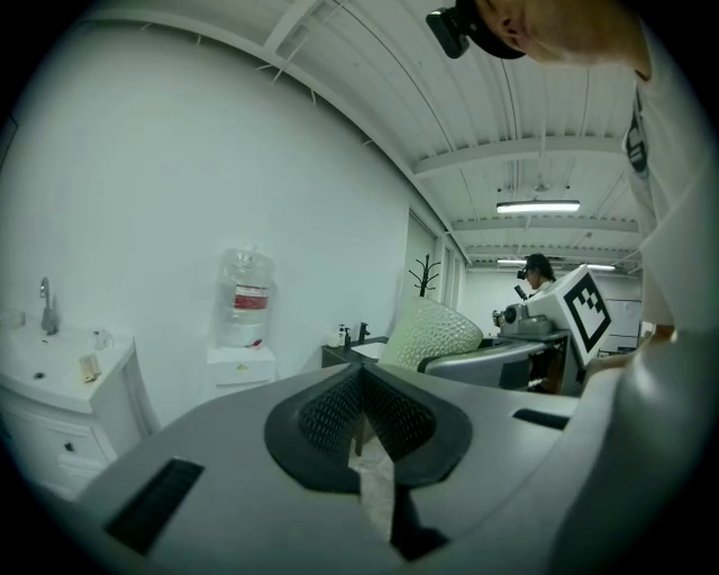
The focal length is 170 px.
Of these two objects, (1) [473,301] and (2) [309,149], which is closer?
(2) [309,149]

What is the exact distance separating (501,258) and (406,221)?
3.678m

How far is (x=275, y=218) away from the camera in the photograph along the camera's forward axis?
92.5 centimetres

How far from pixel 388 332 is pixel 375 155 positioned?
6.587 feet

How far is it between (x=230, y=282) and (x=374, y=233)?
132.0 cm

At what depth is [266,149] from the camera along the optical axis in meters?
0.810

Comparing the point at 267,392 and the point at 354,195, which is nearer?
the point at 267,392

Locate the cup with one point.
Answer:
[430, 334]

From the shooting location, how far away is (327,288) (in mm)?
1249

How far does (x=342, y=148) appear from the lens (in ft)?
4.068

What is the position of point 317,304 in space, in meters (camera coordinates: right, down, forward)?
(-0.310, 0.136, 1.190)

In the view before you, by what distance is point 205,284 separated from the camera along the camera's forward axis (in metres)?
0.676

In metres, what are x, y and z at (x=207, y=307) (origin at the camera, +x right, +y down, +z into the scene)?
(-0.779, 0.108, 0.685)

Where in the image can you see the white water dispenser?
(244, 337)

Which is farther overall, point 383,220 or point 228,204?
point 383,220

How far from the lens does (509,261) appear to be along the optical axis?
3677 mm

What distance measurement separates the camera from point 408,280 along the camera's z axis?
229.5 cm

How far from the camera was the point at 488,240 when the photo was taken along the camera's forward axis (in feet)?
11.939

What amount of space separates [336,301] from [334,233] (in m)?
0.534
